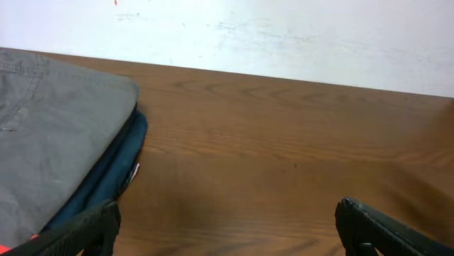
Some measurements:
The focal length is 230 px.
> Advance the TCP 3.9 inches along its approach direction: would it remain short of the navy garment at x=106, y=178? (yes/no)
Yes.
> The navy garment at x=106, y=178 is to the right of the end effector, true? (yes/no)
No.
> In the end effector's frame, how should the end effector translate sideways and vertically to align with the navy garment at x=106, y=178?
7.4 inches left, then 6.0 inches down.
